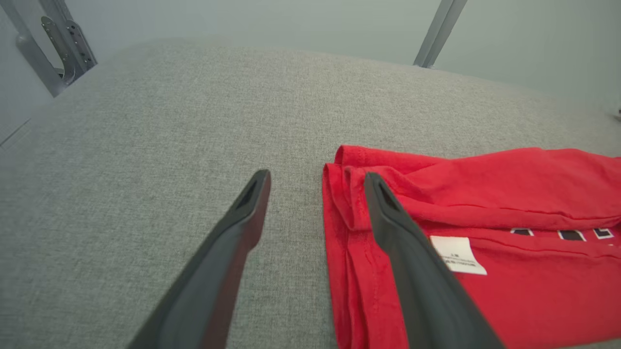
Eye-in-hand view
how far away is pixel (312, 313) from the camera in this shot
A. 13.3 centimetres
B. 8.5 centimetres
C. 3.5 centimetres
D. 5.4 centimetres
A. 13.3 centimetres
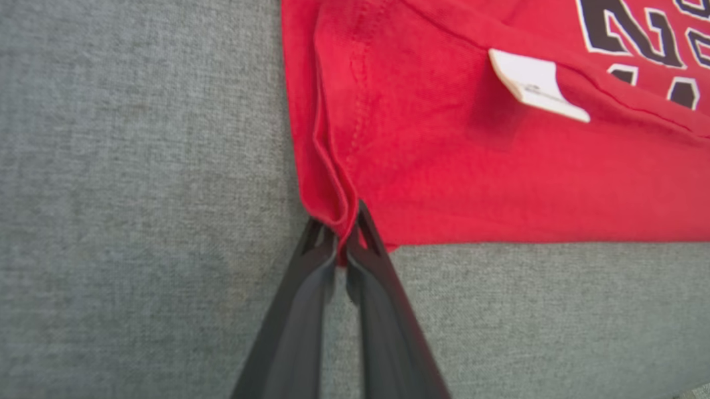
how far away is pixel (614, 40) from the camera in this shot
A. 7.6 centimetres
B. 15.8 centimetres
B. 15.8 centimetres
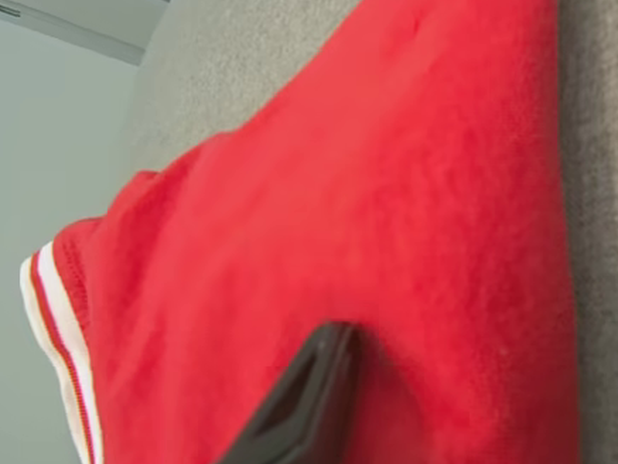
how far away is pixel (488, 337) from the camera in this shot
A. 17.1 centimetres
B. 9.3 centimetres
B. 9.3 centimetres
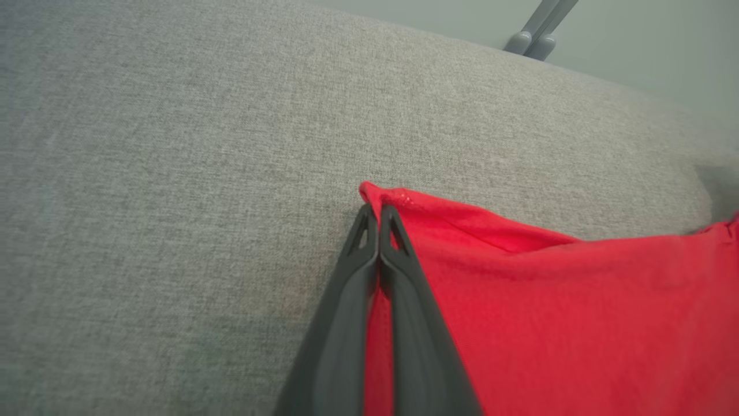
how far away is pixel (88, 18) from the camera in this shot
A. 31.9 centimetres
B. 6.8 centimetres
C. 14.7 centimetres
C. 14.7 centimetres
